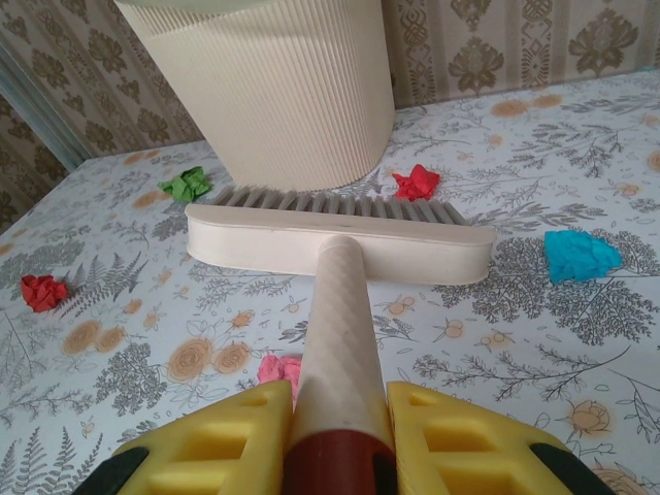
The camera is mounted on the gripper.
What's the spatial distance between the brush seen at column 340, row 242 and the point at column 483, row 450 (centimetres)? About 11.2 centimetres
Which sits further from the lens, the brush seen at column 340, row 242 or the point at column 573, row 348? The point at column 573, row 348
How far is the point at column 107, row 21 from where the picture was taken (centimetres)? About 61.6 centimetres
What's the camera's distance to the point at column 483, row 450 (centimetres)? About 7.4 centimetres
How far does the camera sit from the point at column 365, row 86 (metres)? About 0.407 metres
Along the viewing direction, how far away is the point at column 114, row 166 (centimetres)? About 71.6 centimetres
